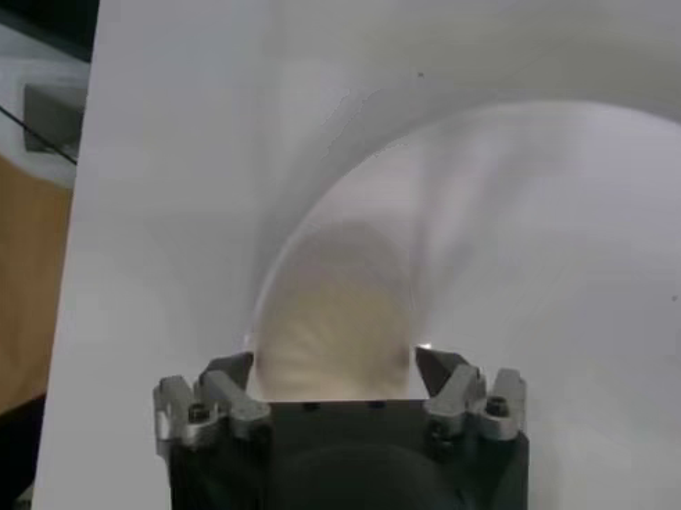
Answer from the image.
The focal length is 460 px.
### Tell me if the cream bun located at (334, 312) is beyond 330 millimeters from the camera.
No

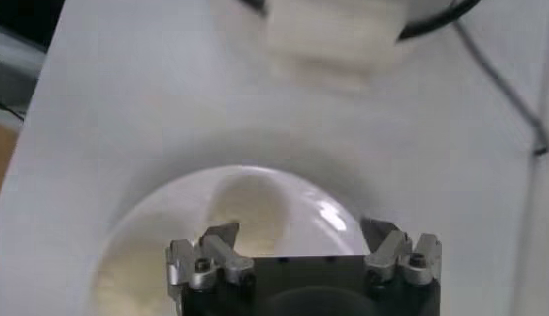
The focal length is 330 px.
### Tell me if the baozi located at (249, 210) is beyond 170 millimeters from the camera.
Yes

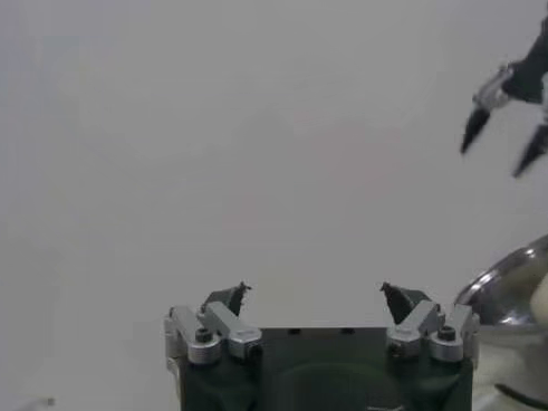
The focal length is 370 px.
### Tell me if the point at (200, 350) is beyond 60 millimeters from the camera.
Yes

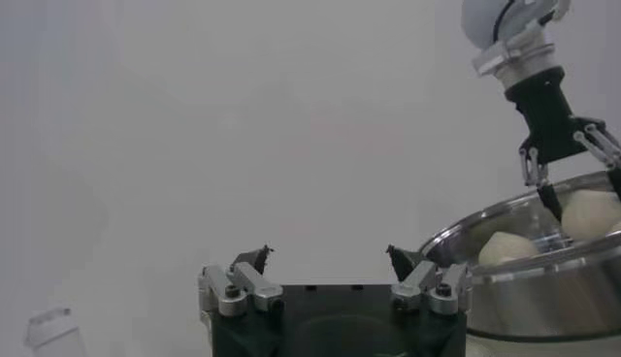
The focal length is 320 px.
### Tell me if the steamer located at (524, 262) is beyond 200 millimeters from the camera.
Yes

